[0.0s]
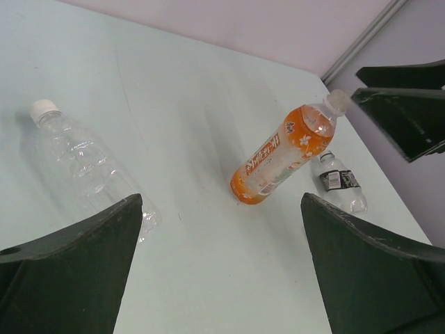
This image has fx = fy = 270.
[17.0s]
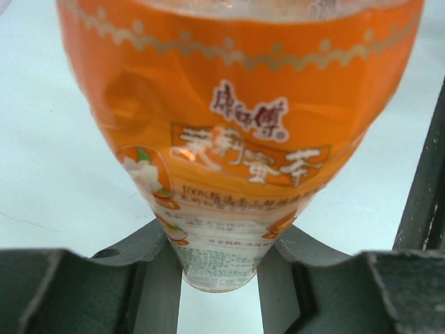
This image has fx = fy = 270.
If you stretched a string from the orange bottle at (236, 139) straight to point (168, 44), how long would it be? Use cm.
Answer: Roughly 1.9 cm in a straight line.
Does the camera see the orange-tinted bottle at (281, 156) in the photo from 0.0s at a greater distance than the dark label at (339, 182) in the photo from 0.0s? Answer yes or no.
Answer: No
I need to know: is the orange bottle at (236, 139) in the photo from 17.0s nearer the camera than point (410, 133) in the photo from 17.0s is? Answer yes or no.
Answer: Yes
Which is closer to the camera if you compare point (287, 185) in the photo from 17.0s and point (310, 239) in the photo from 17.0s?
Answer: Point (287, 185) in the photo from 17.0s sits closer.
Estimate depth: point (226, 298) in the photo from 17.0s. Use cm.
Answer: Roughly 27.0 cm from the viewpoint.
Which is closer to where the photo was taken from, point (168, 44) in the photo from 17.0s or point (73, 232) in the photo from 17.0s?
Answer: The closer one is point (168, 44) in the photo from 17.0s.
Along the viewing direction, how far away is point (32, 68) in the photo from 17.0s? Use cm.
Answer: 43.1 cm from the camera.
